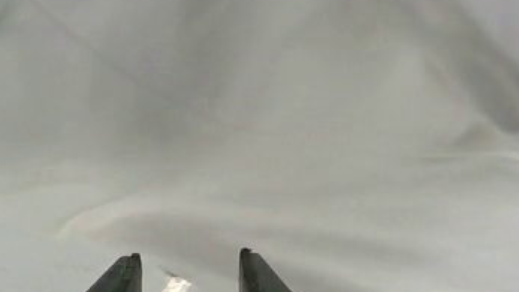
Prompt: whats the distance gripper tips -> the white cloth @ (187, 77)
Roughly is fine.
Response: 80mm.

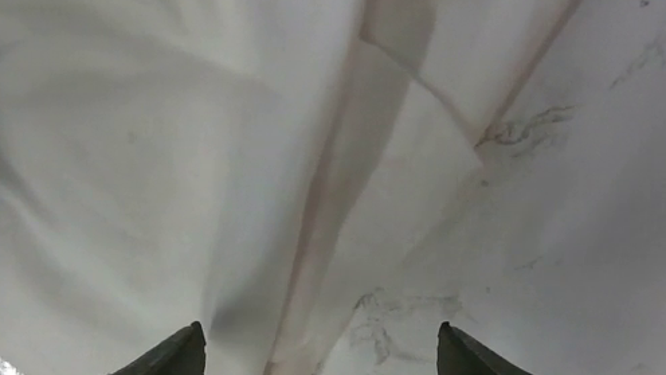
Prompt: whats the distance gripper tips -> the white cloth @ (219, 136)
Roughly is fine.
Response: 73mm.

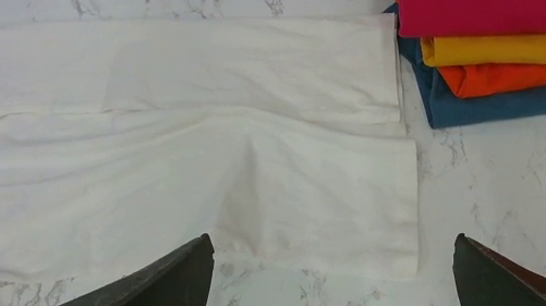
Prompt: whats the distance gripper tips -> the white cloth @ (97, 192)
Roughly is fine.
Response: 345mm.

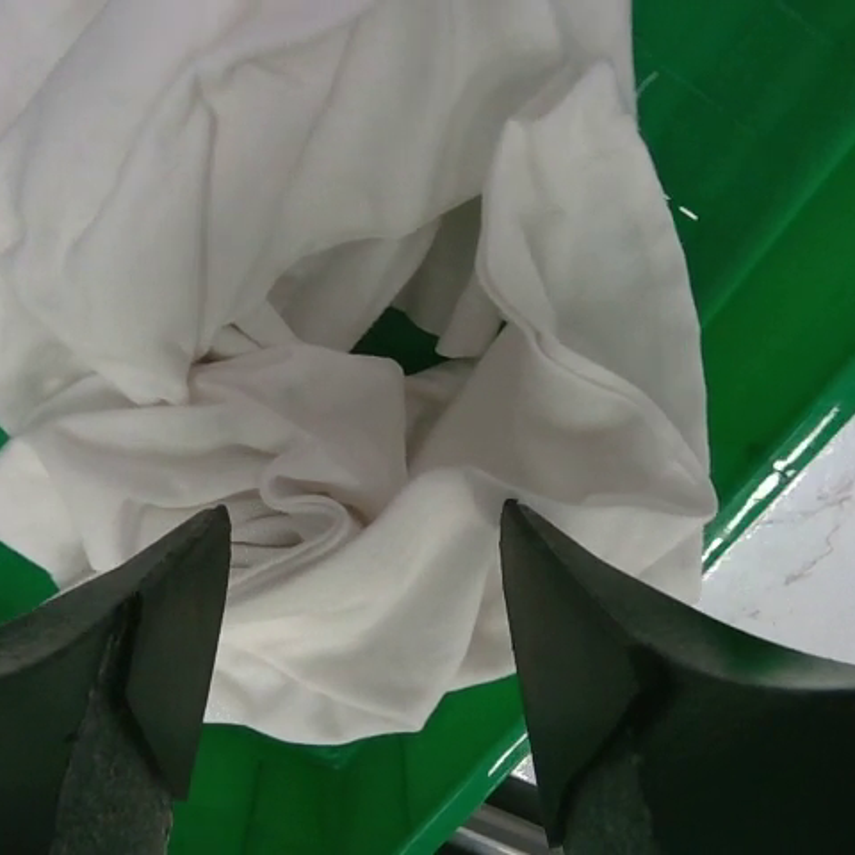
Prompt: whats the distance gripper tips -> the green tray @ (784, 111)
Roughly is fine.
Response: 166mm.

